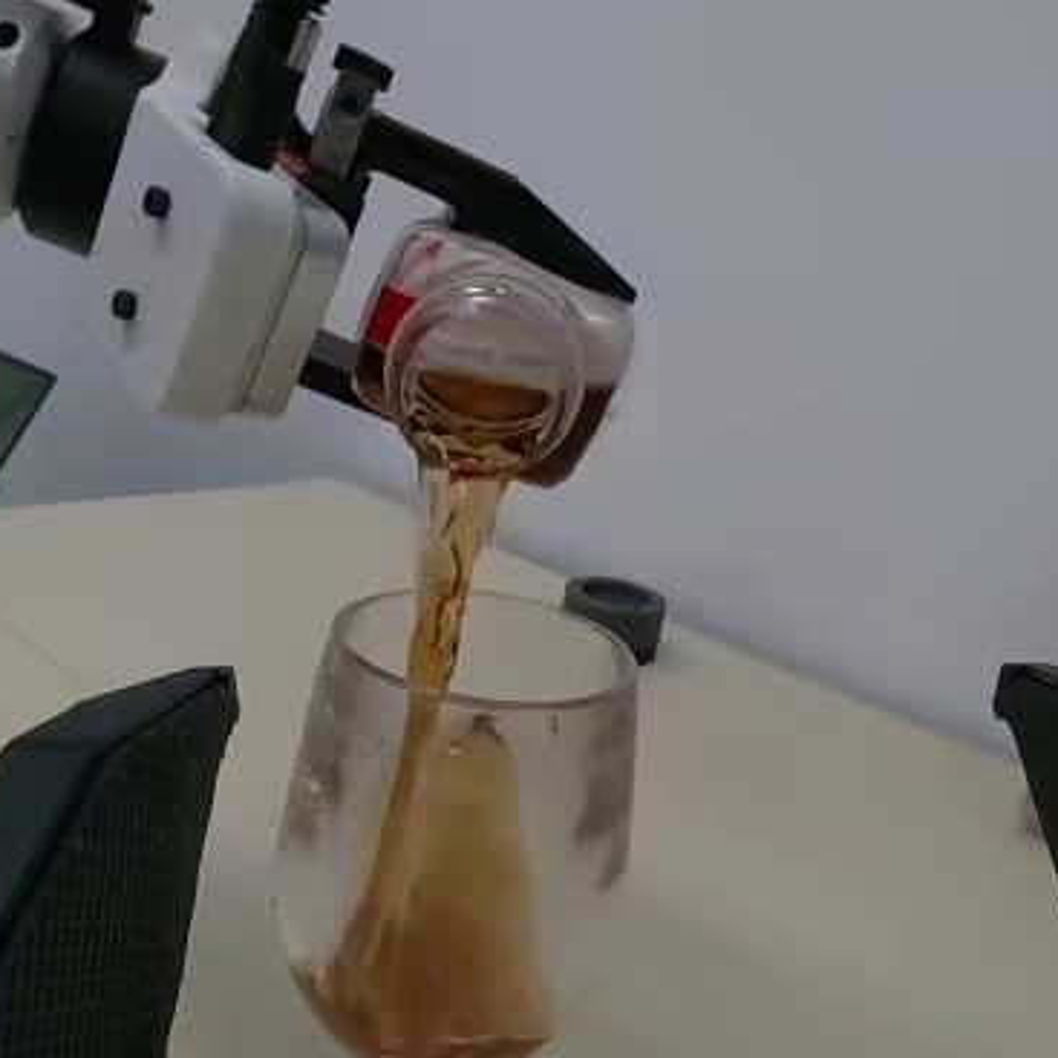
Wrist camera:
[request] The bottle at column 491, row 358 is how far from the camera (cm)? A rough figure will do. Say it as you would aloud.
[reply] Twenty-three centimetres.
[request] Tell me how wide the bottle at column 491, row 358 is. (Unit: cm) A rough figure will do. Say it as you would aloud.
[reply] Six centimetres.
